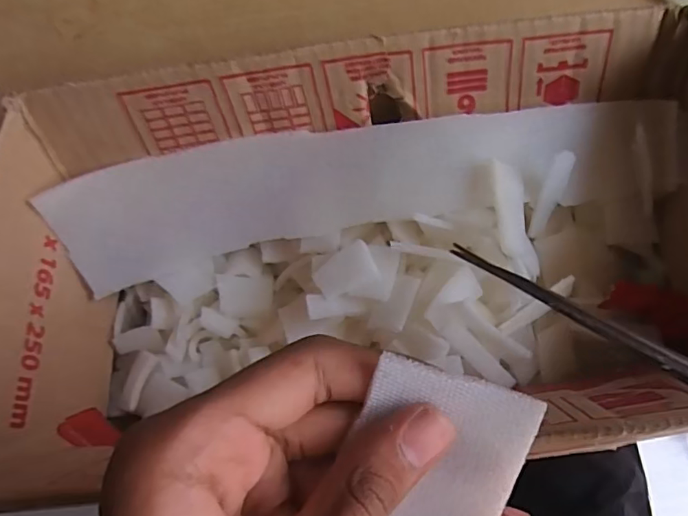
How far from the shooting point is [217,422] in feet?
0.414

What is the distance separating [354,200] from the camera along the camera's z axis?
249 millimetres

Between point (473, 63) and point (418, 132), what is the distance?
0.040 meters

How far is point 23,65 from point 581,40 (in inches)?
11.17

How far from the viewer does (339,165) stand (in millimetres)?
249

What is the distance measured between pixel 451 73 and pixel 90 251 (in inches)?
7.44

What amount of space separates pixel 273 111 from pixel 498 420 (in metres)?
0.175

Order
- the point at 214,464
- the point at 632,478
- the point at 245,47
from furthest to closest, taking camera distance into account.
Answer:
the point at 632,478 > the point at 245,47 > the point at 214,464

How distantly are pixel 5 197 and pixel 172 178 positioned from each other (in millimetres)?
64

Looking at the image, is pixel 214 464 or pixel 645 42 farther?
pixel 645 42

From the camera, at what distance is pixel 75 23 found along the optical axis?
31.0cm

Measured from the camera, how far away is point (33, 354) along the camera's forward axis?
23.8cm

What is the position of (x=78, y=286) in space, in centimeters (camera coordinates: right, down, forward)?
(-12.3, 1.4, 26.9)

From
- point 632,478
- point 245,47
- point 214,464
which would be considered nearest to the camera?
point 214,464

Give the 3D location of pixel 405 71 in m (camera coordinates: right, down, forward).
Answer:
(0.029, -0.084, 0.236)

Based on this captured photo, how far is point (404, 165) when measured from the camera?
24.1cm

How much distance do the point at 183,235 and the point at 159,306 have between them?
3.9 centimetres

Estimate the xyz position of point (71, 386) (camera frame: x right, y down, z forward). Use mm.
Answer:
(-120, 58, 254)

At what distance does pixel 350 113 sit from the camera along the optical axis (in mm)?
249

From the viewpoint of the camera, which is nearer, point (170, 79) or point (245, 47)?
point (170, 79)

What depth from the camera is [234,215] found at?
0.268m

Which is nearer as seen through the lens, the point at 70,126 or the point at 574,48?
the point at 574,48

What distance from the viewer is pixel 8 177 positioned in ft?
0.795
